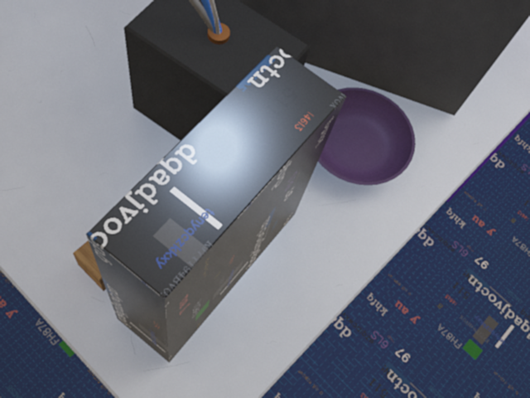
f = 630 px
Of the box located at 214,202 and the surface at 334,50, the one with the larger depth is the surface at 334,50.
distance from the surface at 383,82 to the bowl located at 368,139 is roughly 7 cm
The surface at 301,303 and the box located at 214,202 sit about 22 cm from each other.
